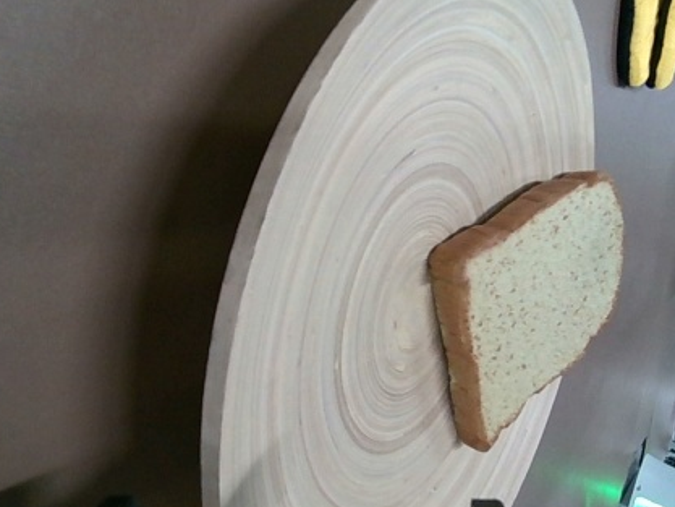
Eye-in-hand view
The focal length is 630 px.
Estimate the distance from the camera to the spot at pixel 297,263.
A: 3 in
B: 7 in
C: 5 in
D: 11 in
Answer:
B
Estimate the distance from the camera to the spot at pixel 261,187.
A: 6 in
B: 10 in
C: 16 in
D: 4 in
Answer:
A
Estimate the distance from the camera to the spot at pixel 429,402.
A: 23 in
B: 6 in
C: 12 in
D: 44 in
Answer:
C
